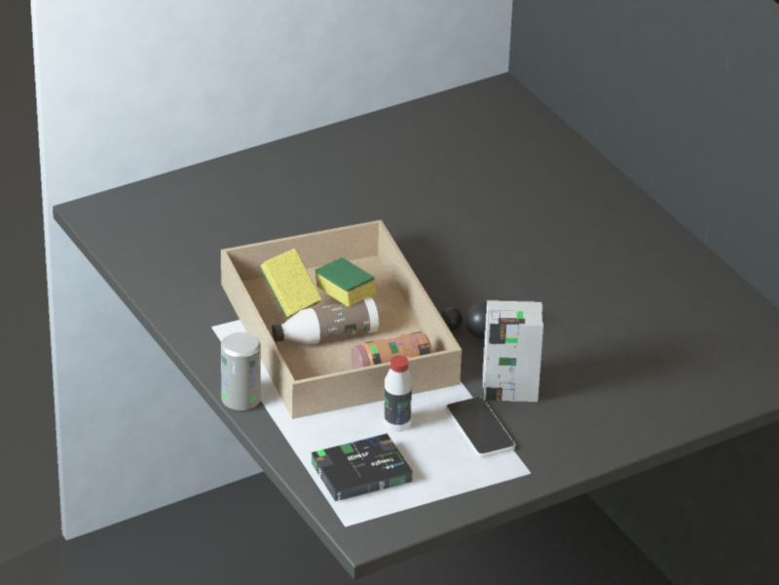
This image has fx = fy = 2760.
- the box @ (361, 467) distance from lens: 4.5 m
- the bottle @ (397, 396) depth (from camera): 4.5 m
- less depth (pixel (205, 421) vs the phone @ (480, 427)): the phone @ (480, 427)
